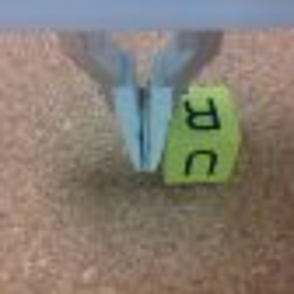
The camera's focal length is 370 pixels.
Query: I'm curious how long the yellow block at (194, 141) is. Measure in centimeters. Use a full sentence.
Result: The real-world length of the yellow block at (194, 141) comes to approximately 4.5 centimetres.
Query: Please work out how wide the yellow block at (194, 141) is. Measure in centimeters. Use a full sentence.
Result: The span of the yellow block at (194, 141) from edge to edge is 3.2 centimetres.
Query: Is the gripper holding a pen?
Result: No, the gripper isn't holding a pen.
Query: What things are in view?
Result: A gripper, a cube and a speckled brown surface.
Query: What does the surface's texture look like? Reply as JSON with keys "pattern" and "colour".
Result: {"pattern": "speckled, cork-like", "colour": "brown"}
